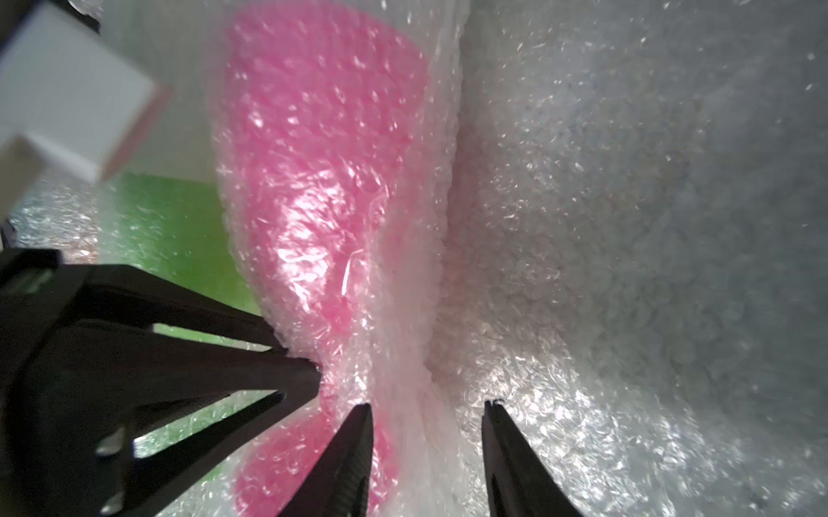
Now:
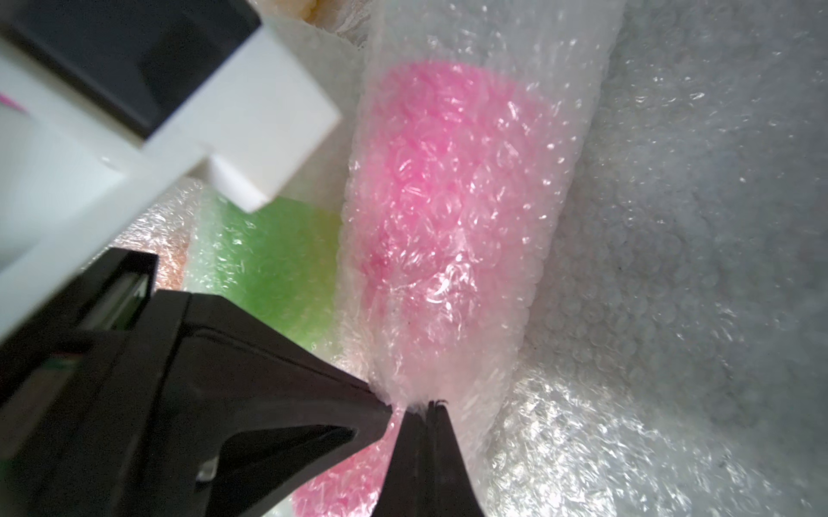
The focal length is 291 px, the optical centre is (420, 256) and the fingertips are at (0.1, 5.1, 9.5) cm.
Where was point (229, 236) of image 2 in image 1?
[125, 223]
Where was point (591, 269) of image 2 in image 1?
[497, 215]
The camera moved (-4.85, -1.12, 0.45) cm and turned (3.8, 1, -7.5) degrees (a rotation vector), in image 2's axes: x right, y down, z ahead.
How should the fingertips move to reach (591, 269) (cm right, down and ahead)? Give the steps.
In image 1: (497, 215)
Lens distortion: small
Without the rotation = (497, 215) rotated by (-3.8, -1, 7.5) degrees = (495, 245)
Parallax in x = 495 - 591 = -96 px
Pixels from centre = 495 - 420 = 75 px
Depth = (focal length · move right - pixels from centre · move ahead) / parallax = (291 · (-4.85) - 75 · 0.45) / (-96) = (-1411.35 - 33.75) / (-96) = -1445.1 / (-96) = 15.1 cm
Right of the camera = (x - centre x) · depth / focal length = (591 - 420) · 15.1 / 291 = 8.9 cm
Down from the camera = (y - centre y) · depth / focal length = (269 - 256) · 15.1 / 291 = 0.7 cm
From the fingertips = (right, down, depth) - fingertips = (8.9, 0.7, 15.1) - (0.1, 5.1, 9.5) = (8.8, -4.4, 5.6) cm
If I closed now, would that point be between the fingertips? no
